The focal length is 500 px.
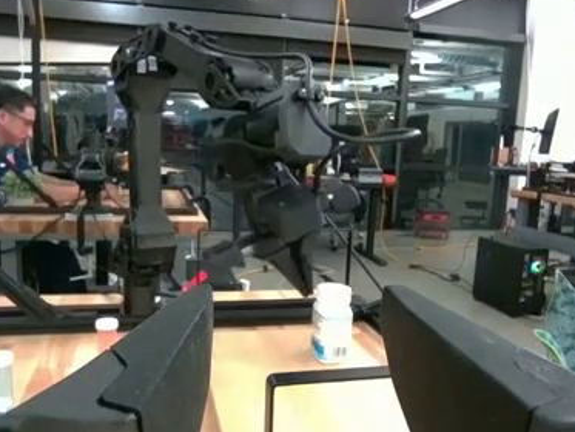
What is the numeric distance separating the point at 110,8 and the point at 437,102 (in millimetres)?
3133

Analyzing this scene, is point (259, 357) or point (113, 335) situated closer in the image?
point (259, 357)

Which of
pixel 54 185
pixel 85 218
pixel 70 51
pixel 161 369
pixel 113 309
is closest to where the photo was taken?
pixel 161 369

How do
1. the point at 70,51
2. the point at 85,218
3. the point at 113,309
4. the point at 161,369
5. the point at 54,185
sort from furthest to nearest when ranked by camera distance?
the point at 70,51 → the point at 54,185 → the point at 85,218 → the point at 113,309 → the point at 161,369

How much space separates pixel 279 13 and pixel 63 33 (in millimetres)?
1881

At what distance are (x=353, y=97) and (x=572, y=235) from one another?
7.361 ft

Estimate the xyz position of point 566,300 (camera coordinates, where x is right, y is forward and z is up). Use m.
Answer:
(0.150, 0.279, -0.046)

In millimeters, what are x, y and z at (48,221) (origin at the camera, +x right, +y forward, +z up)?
(-844, 1736, -19)

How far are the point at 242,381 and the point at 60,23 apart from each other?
174.74 inches

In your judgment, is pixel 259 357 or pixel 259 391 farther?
pixel 259 357

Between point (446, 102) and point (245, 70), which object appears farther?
point (446, 102)

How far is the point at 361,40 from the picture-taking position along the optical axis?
4873 millimetres

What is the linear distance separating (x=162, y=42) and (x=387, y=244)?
464.4cm

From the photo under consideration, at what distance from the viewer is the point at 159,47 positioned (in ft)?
2.082

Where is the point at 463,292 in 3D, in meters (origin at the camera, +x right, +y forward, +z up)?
(1.327, 3.900, -0.582)

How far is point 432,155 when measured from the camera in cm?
507.0

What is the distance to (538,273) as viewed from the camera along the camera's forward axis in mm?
3585

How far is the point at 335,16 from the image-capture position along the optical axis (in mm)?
4775

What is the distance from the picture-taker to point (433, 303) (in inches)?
3.77

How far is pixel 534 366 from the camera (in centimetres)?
7.1

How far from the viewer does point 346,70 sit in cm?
485.8

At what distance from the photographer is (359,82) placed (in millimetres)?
4904

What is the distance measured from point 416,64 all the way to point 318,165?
486.0 centimetres
